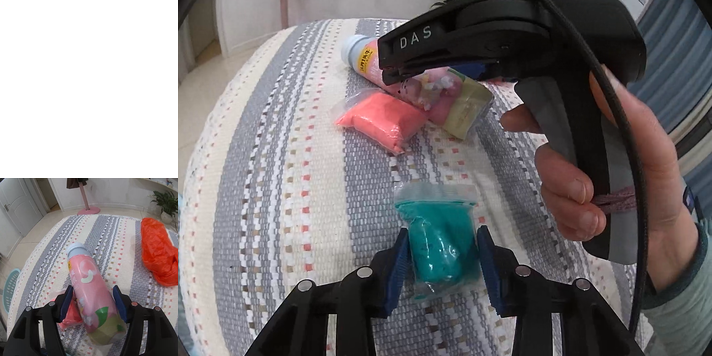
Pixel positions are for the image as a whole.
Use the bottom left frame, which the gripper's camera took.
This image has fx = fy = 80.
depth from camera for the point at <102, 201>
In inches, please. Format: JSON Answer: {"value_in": 42.2}
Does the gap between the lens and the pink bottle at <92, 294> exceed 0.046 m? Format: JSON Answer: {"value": true}
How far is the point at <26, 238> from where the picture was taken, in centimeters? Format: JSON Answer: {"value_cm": 135.7}
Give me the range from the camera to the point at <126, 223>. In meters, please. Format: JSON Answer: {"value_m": 0.208}
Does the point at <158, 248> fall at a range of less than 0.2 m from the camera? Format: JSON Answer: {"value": true}
